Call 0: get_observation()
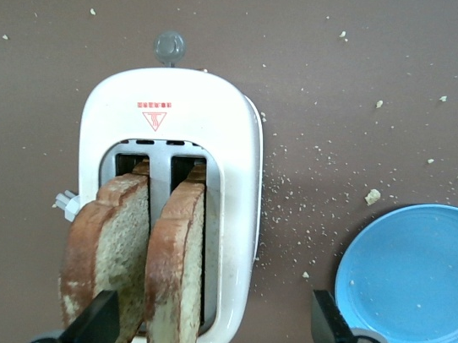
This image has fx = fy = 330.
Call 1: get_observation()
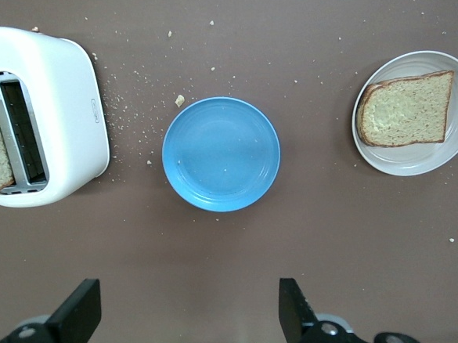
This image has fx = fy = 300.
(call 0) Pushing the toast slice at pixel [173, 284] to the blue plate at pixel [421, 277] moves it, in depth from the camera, farther
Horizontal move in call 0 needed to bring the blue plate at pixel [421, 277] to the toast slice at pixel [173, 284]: left.
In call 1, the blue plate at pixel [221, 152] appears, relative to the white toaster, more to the right.
